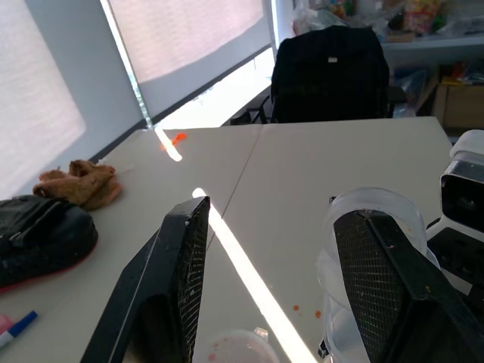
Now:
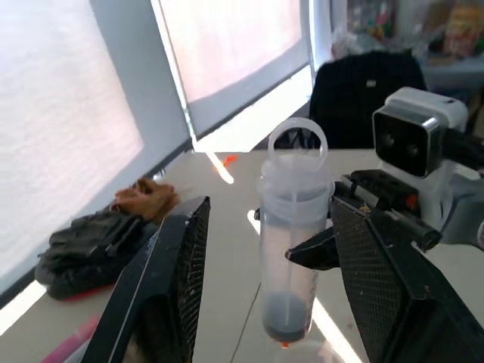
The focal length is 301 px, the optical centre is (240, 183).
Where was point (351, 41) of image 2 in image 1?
[312, 18]
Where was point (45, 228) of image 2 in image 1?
out of view
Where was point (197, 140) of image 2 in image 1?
[153, 122]
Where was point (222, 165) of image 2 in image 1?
[171, 143]
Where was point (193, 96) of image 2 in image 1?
[145, 77]
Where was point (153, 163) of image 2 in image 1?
[100, 147]
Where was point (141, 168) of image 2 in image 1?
[84, 152]
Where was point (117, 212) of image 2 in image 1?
[39, 197]
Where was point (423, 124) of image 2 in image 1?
out of view
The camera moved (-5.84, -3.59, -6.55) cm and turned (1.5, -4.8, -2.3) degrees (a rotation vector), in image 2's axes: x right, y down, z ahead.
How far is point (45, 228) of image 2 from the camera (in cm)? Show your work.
Same point in image 1: out of view, so can't triangulate
Depth ≈ 73.6 cm
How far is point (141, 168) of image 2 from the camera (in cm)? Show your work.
Same point in image 1: (84, 152)
Lens distortion: small
Without the rotation = (84, 152) rotated by (-1.5, 4.8, 2.3) degrees = (116, 155)
Parallax in x = 116 - 141 = -25 px
Pixels from centre = 116 - 240 = -124 px
Depth = (focal length · move right - pixels from centre · move ahead) / parallax = (301 · (-5.84) - (-124) · (-6.55)) / (-25) = (-1757.84 - 812.2) / (-25) = -2570.04 / (-25) = 102.8 cm
